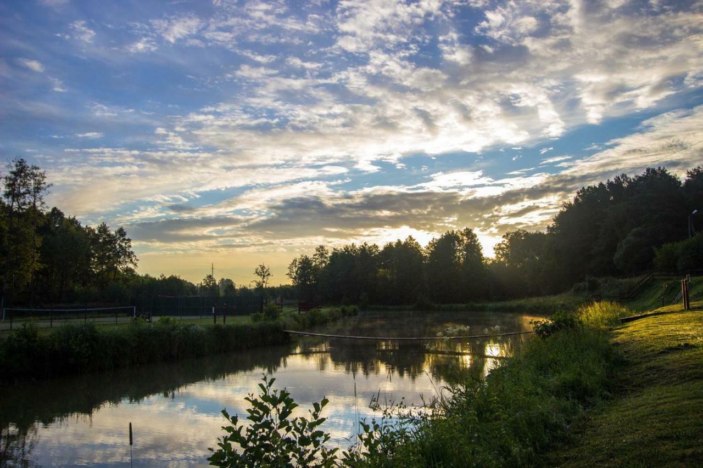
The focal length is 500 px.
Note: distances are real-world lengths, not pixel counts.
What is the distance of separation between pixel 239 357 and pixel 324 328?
654 inches

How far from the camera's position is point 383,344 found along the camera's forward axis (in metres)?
26.0

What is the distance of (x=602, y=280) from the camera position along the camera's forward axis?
50312mm

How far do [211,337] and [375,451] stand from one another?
18.2 m

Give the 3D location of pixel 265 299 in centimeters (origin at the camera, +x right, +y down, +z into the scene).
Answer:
(-935, 717, 5491)

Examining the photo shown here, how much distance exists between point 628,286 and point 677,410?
4177 centimetres

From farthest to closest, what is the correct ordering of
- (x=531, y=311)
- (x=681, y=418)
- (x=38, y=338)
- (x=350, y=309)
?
(x=350, y=309) > (x=531, y=311) > (x=38, y=338) > (x=681, y=418)

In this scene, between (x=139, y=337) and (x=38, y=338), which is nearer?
(x=38, y=338)

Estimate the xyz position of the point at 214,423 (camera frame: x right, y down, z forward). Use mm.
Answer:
(-2910, 4024, 10719)

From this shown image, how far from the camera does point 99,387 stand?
1466 centimetres

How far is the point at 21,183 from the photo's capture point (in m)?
41.4

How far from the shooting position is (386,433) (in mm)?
6566

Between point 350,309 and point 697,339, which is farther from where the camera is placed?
point 350,309

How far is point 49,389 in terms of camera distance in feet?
46.3

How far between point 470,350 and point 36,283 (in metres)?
48.5

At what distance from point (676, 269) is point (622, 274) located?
70.9 ft

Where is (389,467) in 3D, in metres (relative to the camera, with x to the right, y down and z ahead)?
(0.40, 2.45, 5.30)

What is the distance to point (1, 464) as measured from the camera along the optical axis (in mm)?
8070

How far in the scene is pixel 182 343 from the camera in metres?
20.6

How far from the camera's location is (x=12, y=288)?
1656 inches

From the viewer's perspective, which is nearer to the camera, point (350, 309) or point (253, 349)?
point (253, 349)

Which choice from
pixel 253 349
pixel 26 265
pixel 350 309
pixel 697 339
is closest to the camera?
pixel 697 339

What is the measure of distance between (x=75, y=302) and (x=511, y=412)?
4987cm
